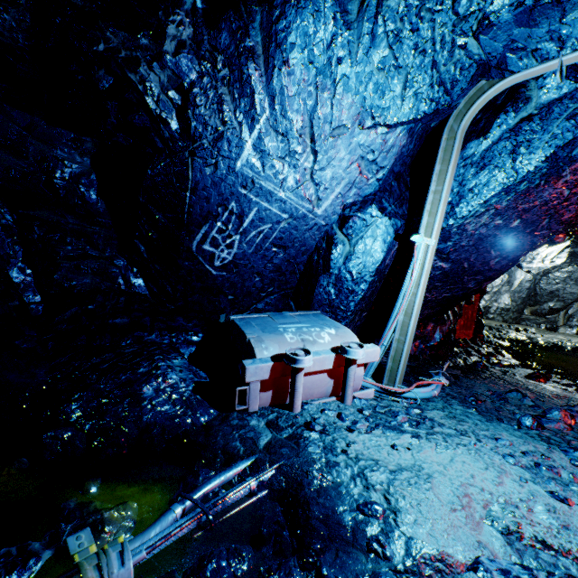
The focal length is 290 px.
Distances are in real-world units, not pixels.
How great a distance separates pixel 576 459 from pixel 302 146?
13.0 ft

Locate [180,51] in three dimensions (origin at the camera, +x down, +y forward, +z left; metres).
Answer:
(-2.03, 2.47, 0.93)

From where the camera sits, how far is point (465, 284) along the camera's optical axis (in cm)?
464

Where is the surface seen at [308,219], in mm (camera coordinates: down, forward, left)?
(-914, 3822, -257)

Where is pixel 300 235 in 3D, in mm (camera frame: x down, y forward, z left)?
(-734, 3945, -154)

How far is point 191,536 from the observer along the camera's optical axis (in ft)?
5.20

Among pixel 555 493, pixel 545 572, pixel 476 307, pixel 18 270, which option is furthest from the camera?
pixel 476 307

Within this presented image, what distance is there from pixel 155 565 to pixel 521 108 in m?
4.75

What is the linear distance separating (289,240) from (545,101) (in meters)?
3.05

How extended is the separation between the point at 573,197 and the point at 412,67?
2.46 m

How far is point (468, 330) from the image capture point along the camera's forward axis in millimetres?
7629

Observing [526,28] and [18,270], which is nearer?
[526,28]

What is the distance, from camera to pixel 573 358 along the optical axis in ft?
30.0

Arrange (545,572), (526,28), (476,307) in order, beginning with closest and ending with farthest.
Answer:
(545,572) → (526,28) → (476,307)

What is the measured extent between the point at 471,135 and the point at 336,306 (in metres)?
2.63

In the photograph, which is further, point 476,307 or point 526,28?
point 476,307

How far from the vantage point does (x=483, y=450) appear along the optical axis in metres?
2.59

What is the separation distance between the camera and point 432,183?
3.49m

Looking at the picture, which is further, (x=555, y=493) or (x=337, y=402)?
(x=337, y=402)

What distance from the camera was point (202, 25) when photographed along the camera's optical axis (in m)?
2.48

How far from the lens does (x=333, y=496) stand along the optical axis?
1912 millimetres

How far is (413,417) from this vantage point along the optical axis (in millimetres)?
3059

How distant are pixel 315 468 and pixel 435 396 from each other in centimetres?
230
